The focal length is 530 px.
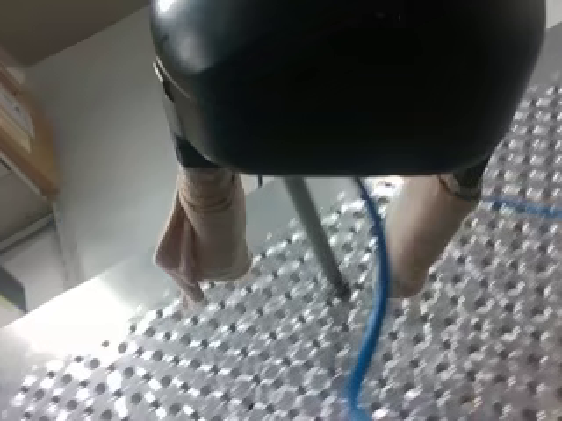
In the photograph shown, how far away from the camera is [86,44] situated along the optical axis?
86.68 inches

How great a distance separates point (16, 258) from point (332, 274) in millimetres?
1371

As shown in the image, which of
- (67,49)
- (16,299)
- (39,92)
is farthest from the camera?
(67,49)

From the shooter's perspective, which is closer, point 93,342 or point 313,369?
point 313,369

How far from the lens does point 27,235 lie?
4.920 feet

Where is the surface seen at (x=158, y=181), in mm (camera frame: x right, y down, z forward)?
(-340, -81, 1495)

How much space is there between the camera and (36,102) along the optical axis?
1.854m

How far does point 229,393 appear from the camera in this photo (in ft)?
0.977

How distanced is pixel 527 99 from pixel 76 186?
56.06 inches

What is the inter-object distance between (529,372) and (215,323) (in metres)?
0.180

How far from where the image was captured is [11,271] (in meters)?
1.427

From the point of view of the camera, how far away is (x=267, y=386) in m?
0.293

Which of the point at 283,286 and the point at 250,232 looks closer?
the point at 283,286

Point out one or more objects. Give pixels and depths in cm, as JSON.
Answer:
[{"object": "post", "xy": [313, 237], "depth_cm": 28.5}]

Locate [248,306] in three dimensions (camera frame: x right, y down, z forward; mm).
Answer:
(-20, 60, 333)

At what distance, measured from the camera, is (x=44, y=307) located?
383 mm

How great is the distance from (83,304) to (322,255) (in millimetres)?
184

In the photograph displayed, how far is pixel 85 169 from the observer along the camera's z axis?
1622mm
